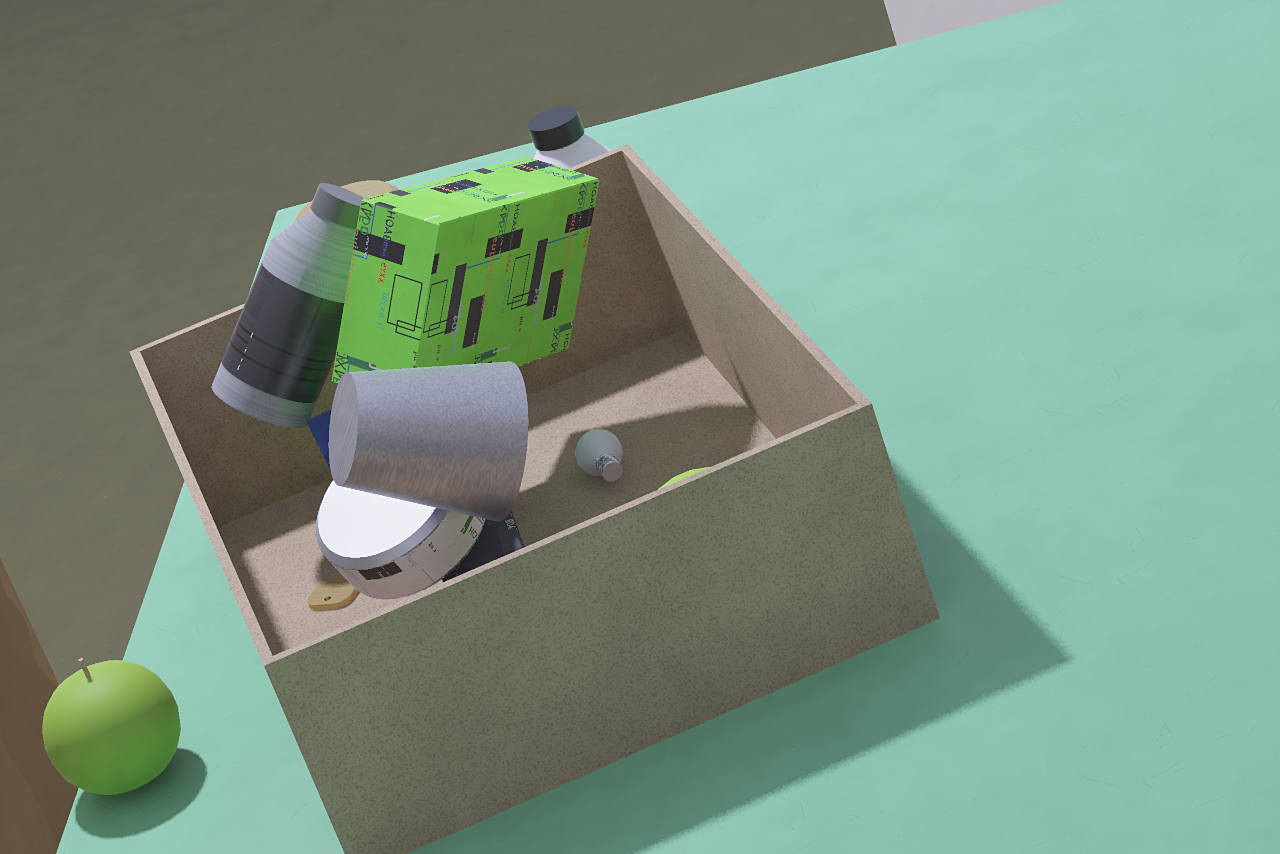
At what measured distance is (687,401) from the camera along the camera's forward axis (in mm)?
1882

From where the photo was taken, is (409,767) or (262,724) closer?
(409,767)

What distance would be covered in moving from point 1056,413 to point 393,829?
0.419 m

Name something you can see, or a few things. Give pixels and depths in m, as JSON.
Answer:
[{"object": "bulb", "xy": [600, 454], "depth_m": 1.818}, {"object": "key", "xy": [332, 594], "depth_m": 1.806}]

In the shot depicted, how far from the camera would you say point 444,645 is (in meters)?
1.544

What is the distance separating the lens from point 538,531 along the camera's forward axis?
180.4 centimetres

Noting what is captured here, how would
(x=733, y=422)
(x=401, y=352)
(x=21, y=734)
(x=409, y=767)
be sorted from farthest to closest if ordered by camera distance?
(x=21, y=734) > (x=733, y=422) > (x=401, y=352) > (x=409, y=767)

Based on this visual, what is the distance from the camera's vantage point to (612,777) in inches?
62.28

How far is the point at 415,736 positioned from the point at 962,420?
375mm

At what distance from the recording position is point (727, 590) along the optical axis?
1.576 m

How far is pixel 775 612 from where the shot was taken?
158.7 centimetres

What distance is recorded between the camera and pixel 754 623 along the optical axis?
1.586m

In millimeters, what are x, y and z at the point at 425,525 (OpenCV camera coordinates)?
(-105, 48, 1680)

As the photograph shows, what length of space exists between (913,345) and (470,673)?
414 millimetres

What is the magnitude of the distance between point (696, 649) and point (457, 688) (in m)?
0.114

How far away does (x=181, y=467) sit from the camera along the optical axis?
1.727 meters

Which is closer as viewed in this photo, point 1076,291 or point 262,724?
point 262,724

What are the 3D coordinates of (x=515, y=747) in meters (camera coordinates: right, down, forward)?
(-0.057, 0.148, 1.575)
